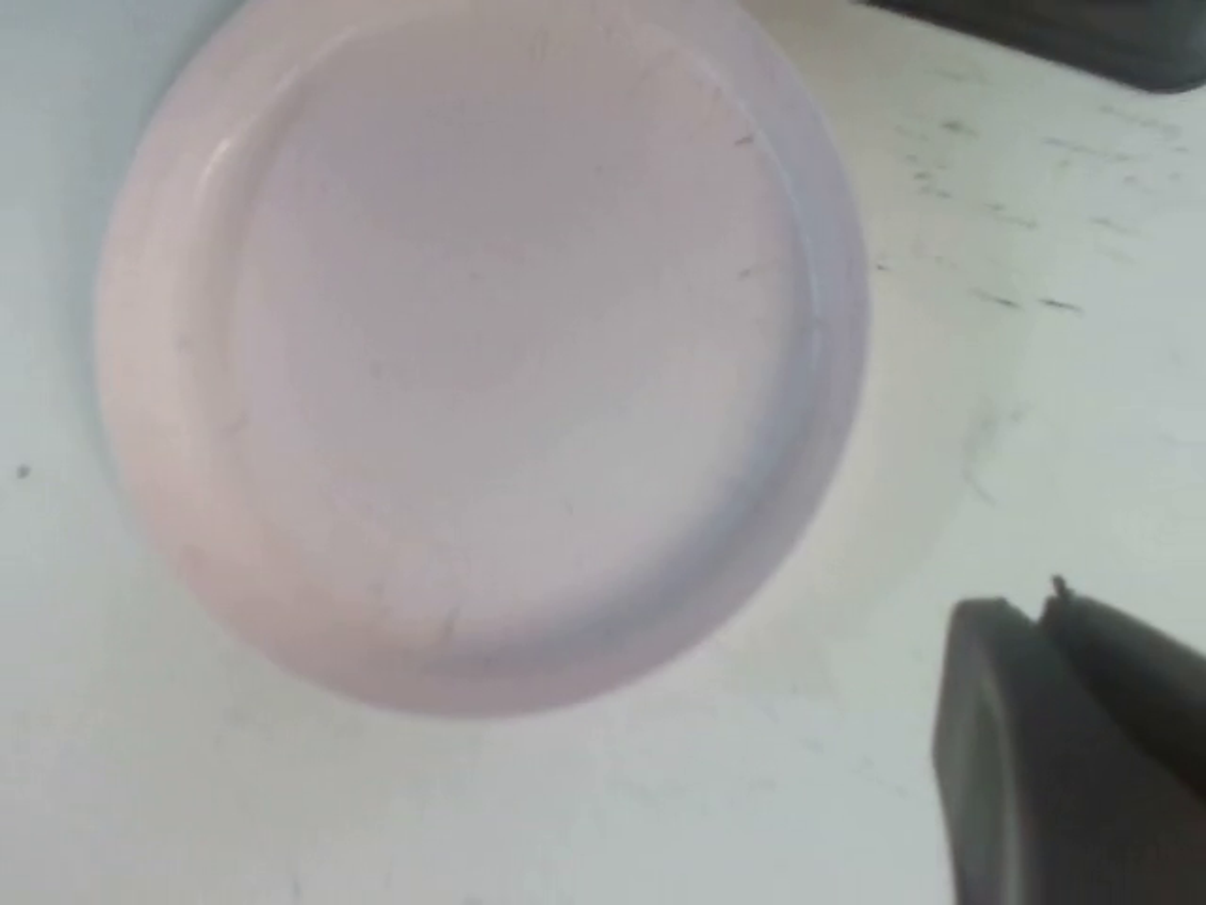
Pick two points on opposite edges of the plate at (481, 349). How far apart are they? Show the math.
Actual span ≈ 19.9 cm
Opposite edges: (97, 359), (863, 359)
Span in pixels = 863 − 97 = 766 px
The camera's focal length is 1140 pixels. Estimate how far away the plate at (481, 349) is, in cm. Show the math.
Distance from the camera = focal length × actual span / span in pixels = 1140 × 19.9 / 766 = 29.6 cm
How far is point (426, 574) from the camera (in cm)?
29.4
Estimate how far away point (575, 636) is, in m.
0.285
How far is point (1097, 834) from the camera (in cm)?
7.2
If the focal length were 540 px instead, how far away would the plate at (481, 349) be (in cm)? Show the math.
Distance from the camera = focal length × actual span / span in pixels = 540 × 19.9 / 766 = 14.0 cm
